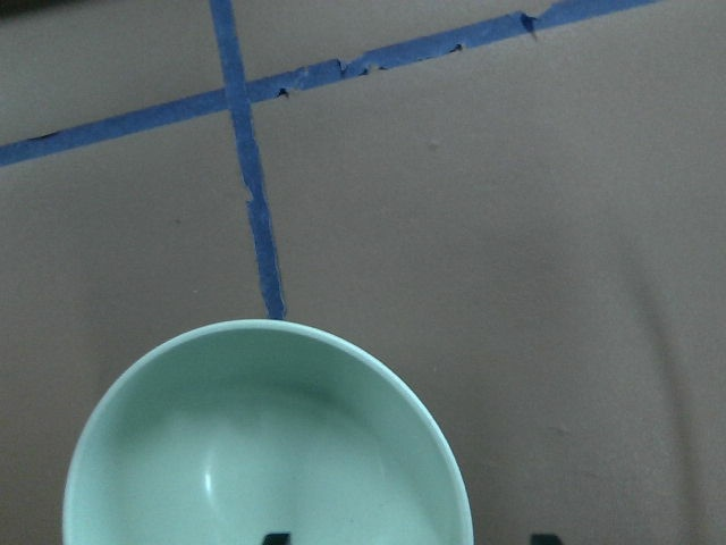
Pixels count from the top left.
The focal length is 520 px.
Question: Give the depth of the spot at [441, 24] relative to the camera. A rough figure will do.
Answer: ~9in.

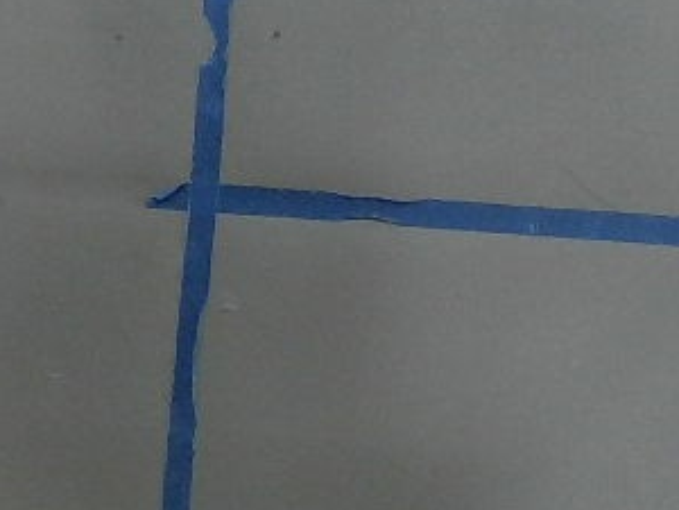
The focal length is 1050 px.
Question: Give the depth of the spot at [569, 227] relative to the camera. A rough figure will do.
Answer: ~14in.

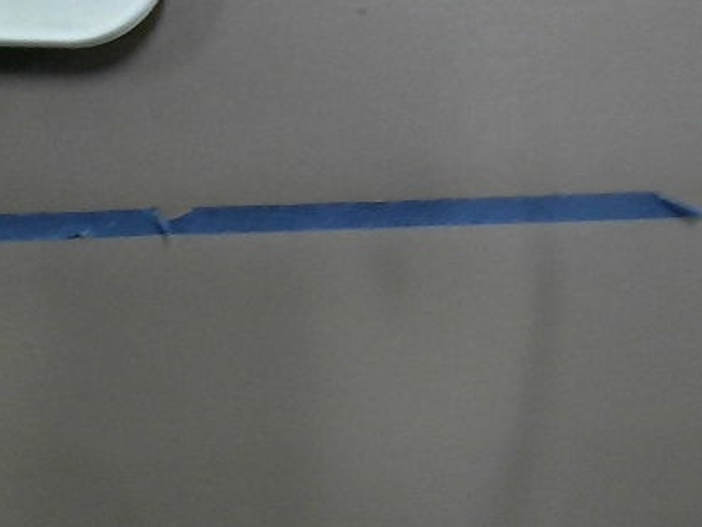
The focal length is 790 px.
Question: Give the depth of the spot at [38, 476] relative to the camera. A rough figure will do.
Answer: ~12in.

